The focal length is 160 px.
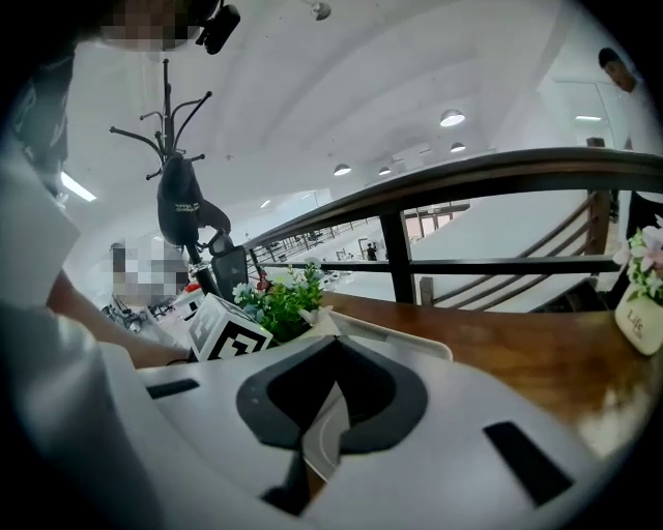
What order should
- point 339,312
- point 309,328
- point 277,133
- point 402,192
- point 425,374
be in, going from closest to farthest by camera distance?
1. point 425,374
2. point 309,328
3. point 402,192
4. point 339,312
5. point 277,133

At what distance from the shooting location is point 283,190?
4.21 meters

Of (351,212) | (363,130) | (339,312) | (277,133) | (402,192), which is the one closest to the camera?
(402,192)

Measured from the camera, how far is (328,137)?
11.696 ft

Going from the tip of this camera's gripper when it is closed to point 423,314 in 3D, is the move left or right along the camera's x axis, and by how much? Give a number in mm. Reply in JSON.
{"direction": "right", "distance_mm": 191}

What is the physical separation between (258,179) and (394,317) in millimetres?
4447

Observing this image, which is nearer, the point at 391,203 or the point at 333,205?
the point at 391,203

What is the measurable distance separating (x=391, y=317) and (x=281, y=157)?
4.49m

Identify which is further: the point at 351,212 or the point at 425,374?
the point at 351,212

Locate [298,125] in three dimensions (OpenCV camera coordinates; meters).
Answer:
(-0.845, -3.144, 2.923)

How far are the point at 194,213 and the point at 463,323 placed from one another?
0.70 m

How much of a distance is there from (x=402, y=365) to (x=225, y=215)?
0.59m

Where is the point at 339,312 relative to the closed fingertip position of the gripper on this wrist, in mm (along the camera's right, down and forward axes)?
(18, 79, 280)

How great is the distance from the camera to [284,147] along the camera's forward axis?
10.862 ft

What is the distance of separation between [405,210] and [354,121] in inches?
175.03

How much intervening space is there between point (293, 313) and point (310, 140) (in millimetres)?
4607

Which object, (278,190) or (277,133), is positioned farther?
(278,190)

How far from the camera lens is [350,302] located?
1.374 feet

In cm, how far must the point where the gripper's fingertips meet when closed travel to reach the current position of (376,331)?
20.7

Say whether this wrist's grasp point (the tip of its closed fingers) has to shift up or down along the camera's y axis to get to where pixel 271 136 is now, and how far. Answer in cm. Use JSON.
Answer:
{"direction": "up", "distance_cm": 291.6}

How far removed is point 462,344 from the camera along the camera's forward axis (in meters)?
0.19

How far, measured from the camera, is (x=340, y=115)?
2913mm

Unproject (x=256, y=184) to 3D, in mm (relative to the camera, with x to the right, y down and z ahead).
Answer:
(-2057, -1982, 3597)

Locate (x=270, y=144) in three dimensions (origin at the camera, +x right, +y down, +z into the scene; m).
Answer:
(-1.531, -2.772, 3.065)

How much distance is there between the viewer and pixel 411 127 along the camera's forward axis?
3.24 metres

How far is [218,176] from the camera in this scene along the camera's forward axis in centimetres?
283.0

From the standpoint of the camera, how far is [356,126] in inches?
133.29
